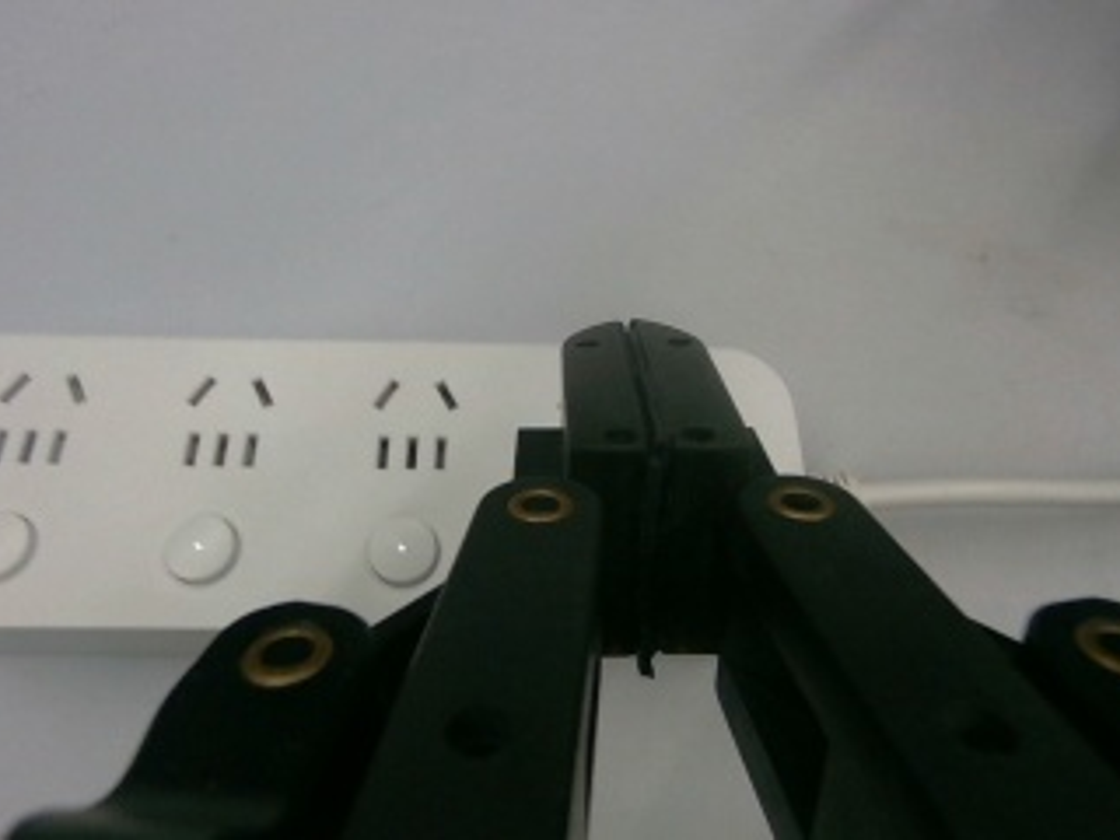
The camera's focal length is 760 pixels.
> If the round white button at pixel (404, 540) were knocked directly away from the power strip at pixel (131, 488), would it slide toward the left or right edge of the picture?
Right
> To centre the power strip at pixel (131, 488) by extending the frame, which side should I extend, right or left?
Left
